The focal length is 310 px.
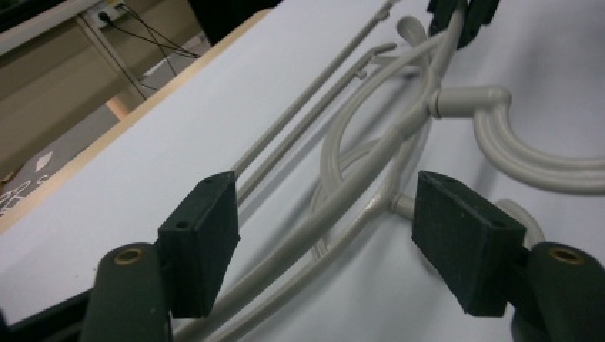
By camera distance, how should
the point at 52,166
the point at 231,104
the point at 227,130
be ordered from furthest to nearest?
1. the point at 52,166
2. the point at 231,104
3. the point at 227,130

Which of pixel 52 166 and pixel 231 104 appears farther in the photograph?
pixel 52 166

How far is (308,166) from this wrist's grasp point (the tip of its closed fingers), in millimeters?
152

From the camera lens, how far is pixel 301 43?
0.44 metres

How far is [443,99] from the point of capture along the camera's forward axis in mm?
155

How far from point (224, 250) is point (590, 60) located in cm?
32.0

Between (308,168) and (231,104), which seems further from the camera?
(231,104)

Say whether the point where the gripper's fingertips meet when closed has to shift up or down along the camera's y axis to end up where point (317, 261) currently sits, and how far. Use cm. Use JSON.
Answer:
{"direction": "down", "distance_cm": 4.8}

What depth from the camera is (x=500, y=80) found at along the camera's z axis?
0.27 m

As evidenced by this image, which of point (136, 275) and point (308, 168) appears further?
point (308, 168)

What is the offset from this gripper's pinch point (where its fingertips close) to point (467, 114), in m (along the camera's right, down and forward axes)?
(0.071, -0.035, 0.037)

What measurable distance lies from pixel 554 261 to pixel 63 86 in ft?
5.82

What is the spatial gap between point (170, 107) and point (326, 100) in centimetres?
23.8

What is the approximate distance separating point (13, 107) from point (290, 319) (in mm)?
1646

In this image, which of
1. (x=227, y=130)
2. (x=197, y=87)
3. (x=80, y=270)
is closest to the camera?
(x=80, y=270)

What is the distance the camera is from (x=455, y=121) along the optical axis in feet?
0.82

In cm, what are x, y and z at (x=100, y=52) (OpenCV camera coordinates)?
(-95.2, -56.1, 144.5)

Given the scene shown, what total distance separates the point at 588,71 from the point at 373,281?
24.0 cm

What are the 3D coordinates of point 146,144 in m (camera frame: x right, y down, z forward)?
(-0.191, -0.032, 0.376)

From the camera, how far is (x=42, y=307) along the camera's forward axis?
0.806 ft

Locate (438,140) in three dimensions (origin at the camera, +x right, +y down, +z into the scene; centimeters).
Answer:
(10.6, -2.4, 24.2)

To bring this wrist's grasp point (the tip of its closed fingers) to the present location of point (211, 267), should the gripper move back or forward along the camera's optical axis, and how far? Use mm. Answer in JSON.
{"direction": "back", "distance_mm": 35}

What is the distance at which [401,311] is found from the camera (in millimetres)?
166

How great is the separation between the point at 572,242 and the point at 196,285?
0.19m

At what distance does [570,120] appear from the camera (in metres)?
0.22

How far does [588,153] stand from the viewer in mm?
196

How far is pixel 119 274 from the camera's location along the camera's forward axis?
2.39 inches
